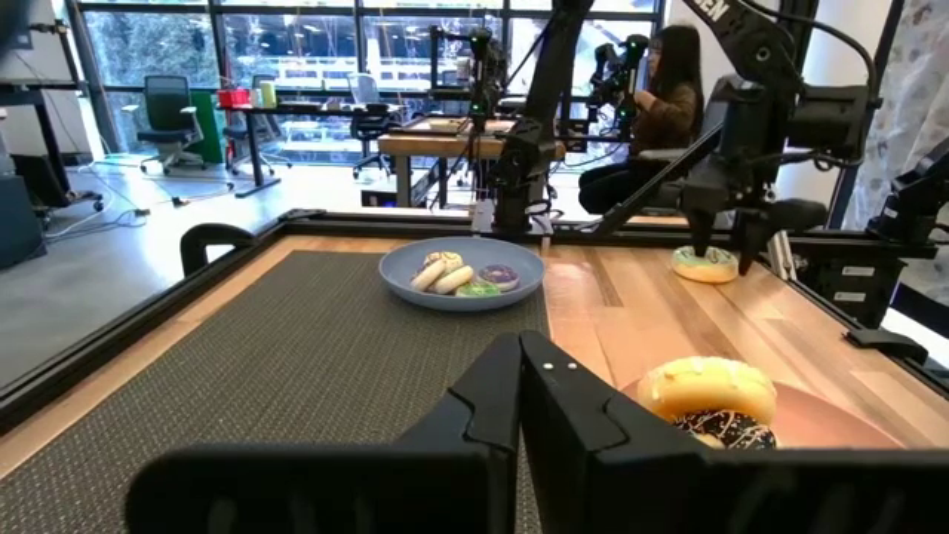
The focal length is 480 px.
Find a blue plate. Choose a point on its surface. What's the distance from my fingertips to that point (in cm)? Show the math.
Where the fingertips would meet: at (522, 356), depth: about 11.0 cm
Blue plate: at (482, 251), depth: about 67.6 cm
Forward = object depth - fingertip depth = 67.6 - 11.0 = 56.6 cm
Right of the fingertips: about -0.4 cm
Down from the fingertips: about -4.8 cm
Straight-line distance = sqrt(forward^2 + right^2 + down^2) = sqrt(56.6^2 + (-0.4)^2 + (-4.8)^2) = 56.8 cm
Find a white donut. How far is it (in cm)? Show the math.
Position in the image: (430, 273)
Opposite edges: (415, 288), (442, 261)
Span in the image = sqrt((442 - 415)^2 + (288 - 261)^2) = 38 px
Real span: about 4.5 cm
Distance = focal length * real span / span in the image = 480 * 4.5 / 38 = 56.8 cm
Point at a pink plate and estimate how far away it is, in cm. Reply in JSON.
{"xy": [811, 424], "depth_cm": 34.3}
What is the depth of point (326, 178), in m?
4.704
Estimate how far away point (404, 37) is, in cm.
406.5
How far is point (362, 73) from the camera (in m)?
3.985
